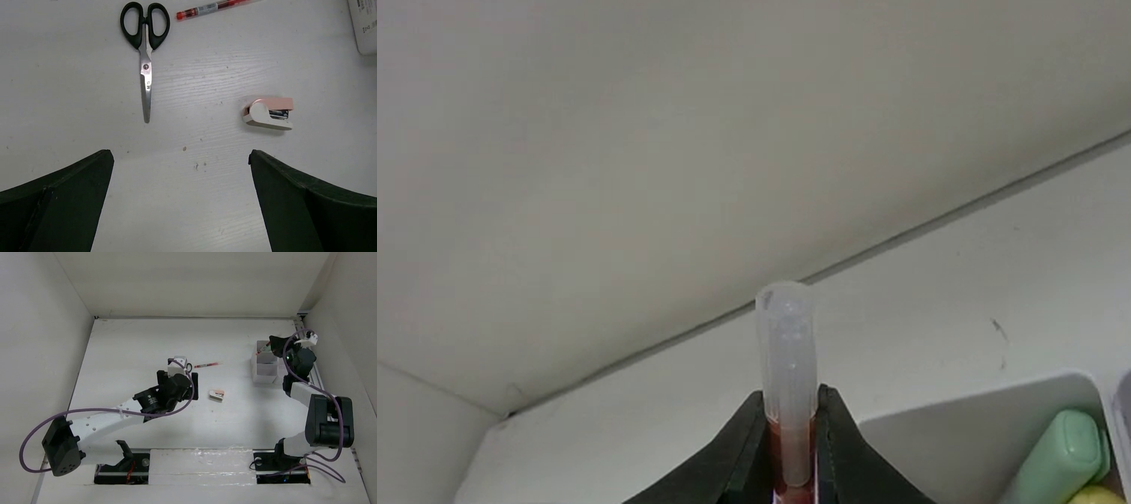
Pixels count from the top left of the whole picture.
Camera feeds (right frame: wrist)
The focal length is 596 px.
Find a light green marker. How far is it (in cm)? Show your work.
Position in the image: (1060, 457)
Edges: (1030, 452), (1081, 487)
Size in pixels = √((1081 - 1030)² + (487 - 452)²) = 62 px
Physical size ≈ 2.0 cm
Depth = focal length × physical size / size in pixels = 596 × 2.0 / 62 = 19.2 cm
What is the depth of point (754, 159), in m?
0.490
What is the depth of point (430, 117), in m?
0.494
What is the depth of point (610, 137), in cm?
48.9
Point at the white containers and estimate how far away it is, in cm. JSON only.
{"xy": [980, 428], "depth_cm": 21.5}
